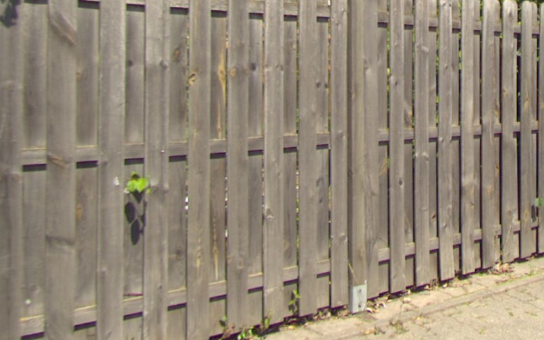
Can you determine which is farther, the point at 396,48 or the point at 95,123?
the point at 396,48

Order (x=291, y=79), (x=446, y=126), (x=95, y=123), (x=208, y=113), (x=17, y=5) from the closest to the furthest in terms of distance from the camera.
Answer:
(x=17, y=5) → (x=95, y=123) → (x=208, y=113) → (x=291, y=79) → (x=446, y=126)

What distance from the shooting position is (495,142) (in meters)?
4.44

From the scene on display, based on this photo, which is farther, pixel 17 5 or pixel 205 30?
pixel 205 30

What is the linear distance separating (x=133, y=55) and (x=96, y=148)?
44 cm

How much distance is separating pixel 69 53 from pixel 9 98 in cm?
30

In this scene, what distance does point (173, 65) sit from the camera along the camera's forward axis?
3.29 metres

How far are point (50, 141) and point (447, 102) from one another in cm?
236

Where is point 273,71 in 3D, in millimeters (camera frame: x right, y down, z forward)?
(11, -497, 3534)

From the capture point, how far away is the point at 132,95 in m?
3.22

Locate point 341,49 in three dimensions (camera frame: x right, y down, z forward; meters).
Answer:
(0.39, -0.65, 3.72)

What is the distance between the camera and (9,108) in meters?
2.94

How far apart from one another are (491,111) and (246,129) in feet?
6.10

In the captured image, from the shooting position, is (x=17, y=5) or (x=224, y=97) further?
(x=224, y=97)

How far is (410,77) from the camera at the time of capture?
4.05 meters

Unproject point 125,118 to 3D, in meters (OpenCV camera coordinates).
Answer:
(-0.65, -0.24, 3.20)

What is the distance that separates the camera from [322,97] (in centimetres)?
374

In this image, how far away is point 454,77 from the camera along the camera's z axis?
426 cm

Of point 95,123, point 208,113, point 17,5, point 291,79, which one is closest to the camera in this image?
point 17,5

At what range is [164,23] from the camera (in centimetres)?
321

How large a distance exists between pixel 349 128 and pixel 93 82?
141cm

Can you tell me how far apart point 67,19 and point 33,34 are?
0.15m

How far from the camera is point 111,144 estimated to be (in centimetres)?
315
